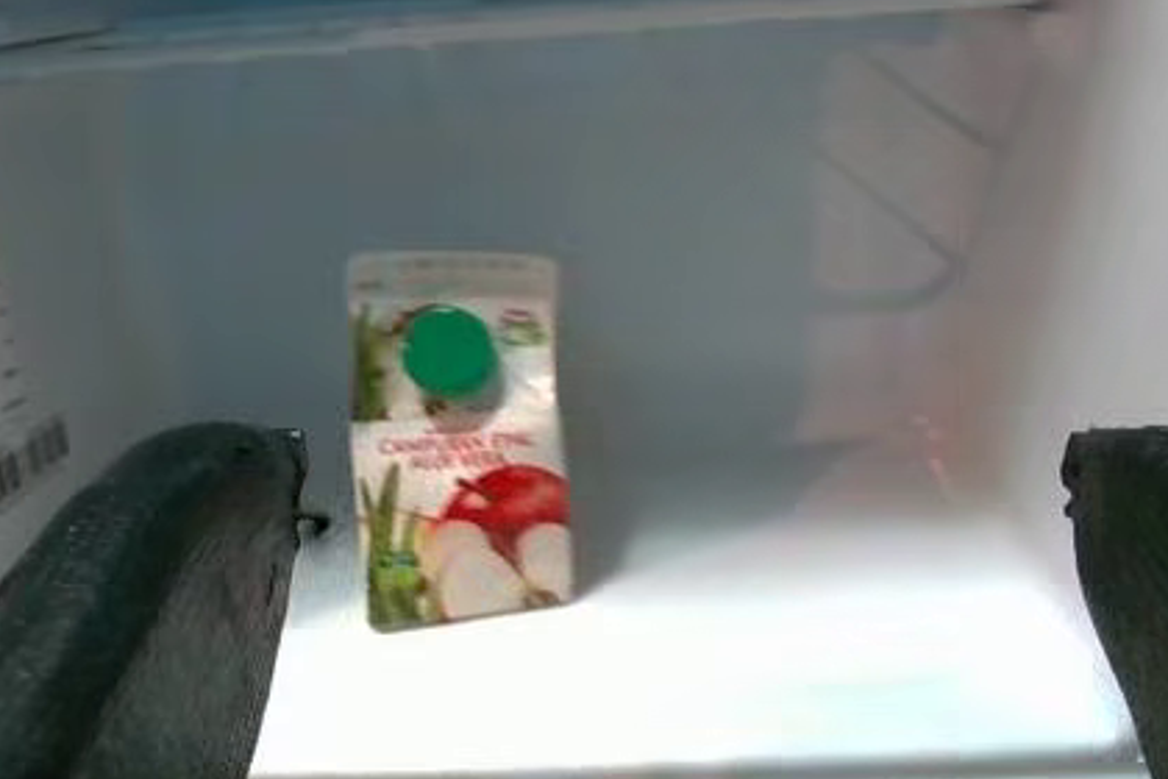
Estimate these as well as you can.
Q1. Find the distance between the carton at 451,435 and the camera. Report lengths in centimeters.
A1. 35.8 centimeters

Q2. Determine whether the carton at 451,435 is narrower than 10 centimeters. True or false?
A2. True

